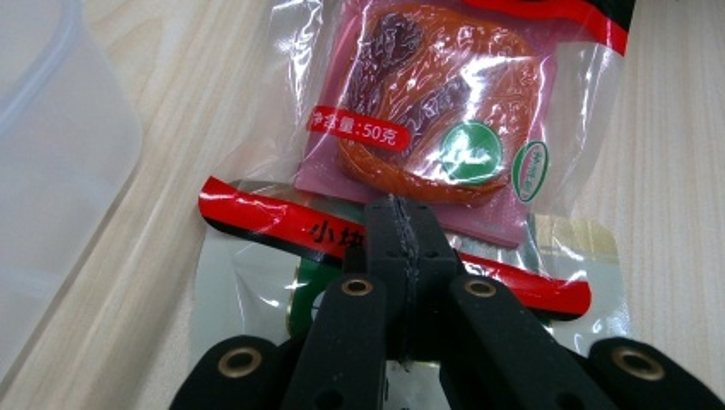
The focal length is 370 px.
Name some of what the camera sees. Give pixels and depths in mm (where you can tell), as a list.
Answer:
- red band [259,212]
- packet [428,111]: 100 mm

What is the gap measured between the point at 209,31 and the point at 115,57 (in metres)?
0.034

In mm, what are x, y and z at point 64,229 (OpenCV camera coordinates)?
(-72, 6, 89)

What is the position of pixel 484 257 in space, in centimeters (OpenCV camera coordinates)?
(3.2, 1.4, 9.8)

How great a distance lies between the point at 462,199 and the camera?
97mm

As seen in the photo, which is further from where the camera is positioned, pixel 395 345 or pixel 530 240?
pixel 530 240

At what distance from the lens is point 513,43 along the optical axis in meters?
0.108

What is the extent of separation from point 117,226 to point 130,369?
41 mm

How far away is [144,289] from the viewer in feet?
0.340

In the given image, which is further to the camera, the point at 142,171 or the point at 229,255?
the point at 142,171

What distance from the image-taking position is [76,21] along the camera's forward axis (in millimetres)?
128

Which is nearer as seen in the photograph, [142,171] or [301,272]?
[301,272]

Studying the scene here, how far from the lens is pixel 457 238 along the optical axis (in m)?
0.099

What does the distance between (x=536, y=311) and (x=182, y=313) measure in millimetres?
94

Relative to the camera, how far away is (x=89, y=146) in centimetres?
8.8

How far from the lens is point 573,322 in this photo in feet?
0.307

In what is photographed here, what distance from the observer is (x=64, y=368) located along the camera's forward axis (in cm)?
9.5

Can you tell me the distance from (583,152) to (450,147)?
0.068m
